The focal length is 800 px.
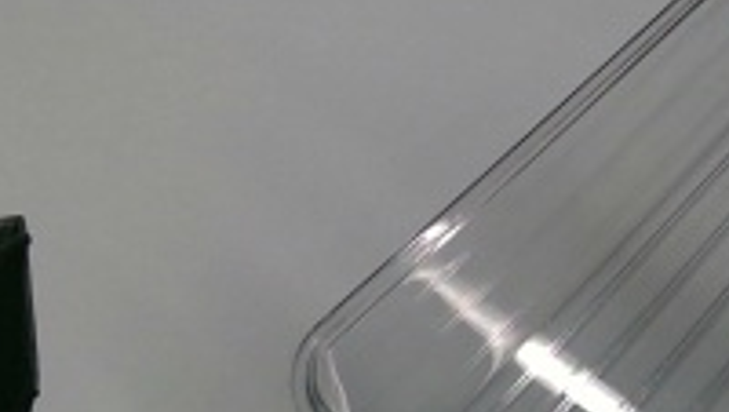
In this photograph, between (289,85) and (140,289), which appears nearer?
(140,289)

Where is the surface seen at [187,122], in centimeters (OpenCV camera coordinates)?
(-5.3, -2.5, 23.6)

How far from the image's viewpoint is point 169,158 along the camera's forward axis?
0.229 metres

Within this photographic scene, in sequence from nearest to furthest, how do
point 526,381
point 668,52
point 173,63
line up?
point 526,381
point 668,52
point 173,63

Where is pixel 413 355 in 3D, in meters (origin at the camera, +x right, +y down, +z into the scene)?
(0.011, 0.035, 0.186)

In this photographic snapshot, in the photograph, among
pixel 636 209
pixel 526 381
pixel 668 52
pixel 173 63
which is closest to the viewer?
pixel 526 381

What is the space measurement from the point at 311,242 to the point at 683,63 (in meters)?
0.114

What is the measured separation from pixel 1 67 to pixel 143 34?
0.165 ft

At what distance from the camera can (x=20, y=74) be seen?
25.7 cm

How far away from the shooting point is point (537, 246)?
19.8 cm

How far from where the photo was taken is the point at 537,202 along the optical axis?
0.204 m

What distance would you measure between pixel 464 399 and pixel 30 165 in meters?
0.146

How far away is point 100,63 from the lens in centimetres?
25.5

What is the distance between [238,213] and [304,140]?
0.095 feet

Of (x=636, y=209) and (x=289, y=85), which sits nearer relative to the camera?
(x=636, y=209)

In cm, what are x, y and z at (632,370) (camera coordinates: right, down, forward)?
(5.9, 3.6, 17.8)

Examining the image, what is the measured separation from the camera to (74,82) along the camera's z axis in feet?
0.827

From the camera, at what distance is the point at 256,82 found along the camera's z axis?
241 millimetres

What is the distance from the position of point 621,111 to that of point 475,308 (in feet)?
0.232

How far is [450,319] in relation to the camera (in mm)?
190

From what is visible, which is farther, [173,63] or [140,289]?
[173,63]

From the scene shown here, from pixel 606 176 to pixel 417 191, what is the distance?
0.048 metres

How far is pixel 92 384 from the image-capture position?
19.3 cm
